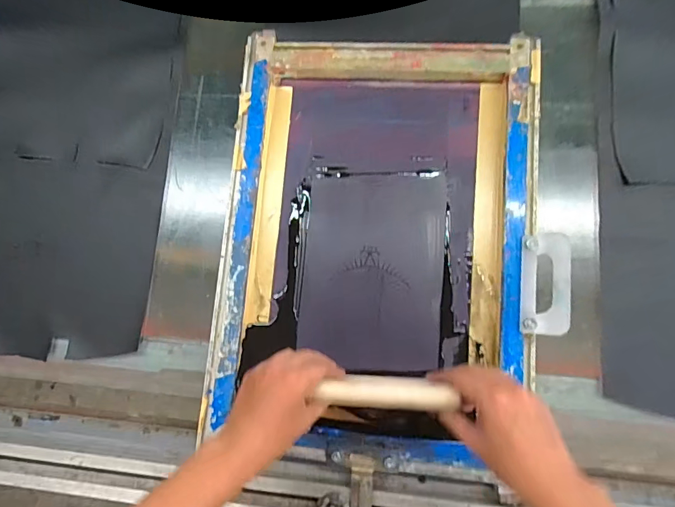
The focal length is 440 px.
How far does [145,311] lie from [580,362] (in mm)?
566

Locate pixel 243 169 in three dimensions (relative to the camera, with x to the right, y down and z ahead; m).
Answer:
(-0.127, -0.113, 0.582)

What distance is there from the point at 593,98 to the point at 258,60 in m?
0.445

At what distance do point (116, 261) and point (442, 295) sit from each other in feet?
1.470

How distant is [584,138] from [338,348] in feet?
1.374

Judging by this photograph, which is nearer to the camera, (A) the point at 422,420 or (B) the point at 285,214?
(A) the point at 422,420

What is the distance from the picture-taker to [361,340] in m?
0.571

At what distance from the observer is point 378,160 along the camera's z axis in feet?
1.973

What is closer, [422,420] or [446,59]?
[422,420]

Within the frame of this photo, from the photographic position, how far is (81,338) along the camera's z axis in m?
0.579

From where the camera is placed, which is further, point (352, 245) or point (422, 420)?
point (352, 245)

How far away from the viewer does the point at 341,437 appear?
526mm

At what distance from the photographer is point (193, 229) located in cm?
60.0

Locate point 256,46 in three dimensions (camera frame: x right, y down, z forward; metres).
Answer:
(-0.115, -0.289, 0.605)

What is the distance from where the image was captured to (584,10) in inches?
24.42

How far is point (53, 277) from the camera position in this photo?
592mm

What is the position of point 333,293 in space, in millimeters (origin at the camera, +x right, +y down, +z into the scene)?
(-6, 53, 582)

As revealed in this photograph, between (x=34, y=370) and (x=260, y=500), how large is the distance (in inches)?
13.73

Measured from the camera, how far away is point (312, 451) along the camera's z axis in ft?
1.743

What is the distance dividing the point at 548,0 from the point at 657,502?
64.7 cm

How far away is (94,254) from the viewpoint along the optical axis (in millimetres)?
594
